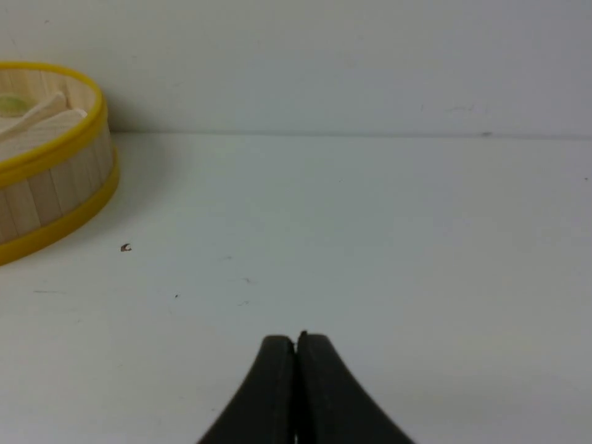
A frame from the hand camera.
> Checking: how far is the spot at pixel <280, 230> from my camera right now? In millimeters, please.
The depth of the spot at pixel <280, 230> is 448 mm.
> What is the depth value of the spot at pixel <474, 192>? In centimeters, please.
The z-distance from the camera to the spot at pixel <474, 192> is 49.9 cm.
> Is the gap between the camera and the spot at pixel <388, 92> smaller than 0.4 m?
Nope
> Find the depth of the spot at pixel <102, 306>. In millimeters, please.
The spot at pixel <102, 306> sits 374 mm from the camera.
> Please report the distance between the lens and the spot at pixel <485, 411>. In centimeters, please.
Looking through the camera, the spot at pixel <485, 411> is about 30.7 cm away.
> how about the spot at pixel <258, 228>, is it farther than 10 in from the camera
Yep
